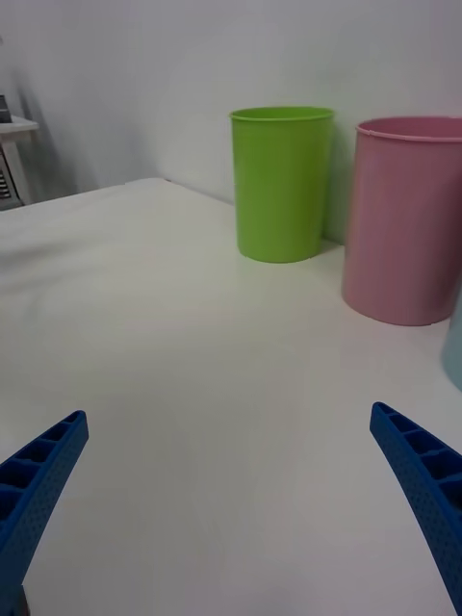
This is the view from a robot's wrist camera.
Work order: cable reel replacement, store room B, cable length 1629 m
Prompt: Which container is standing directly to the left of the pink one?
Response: The green container

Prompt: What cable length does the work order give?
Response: The work order gives a cable length of 1629 m.

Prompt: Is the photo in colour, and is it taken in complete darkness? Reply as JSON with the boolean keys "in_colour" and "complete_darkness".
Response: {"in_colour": true, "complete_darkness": false}

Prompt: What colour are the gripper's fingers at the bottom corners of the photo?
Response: Dark blue

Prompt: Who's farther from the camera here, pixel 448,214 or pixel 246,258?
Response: My answer is pixel 246,258.

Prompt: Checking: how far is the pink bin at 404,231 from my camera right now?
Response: That's 420 millimetres.

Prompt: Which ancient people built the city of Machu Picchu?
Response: Machu Picchu was built by the Inca.

